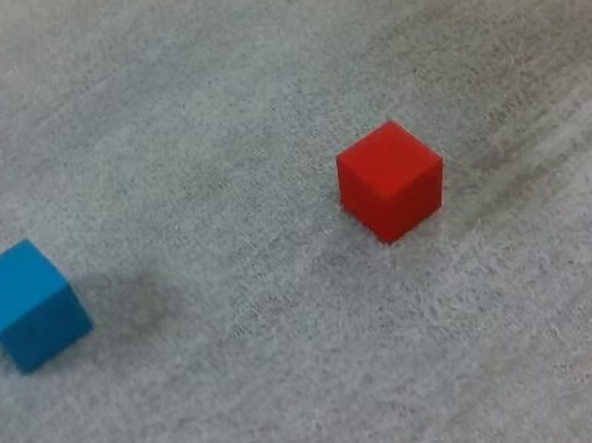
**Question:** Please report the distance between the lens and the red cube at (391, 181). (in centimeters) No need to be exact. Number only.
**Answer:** 42

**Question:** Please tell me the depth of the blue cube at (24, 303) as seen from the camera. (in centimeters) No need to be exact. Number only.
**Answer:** 40

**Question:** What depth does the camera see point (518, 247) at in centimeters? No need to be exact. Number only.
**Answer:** 43

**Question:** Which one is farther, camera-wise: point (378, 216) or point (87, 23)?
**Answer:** point (87, 23)

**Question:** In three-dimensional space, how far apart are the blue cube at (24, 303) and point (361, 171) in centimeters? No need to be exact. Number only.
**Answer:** 17

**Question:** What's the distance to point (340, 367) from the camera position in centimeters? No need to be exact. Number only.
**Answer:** 39

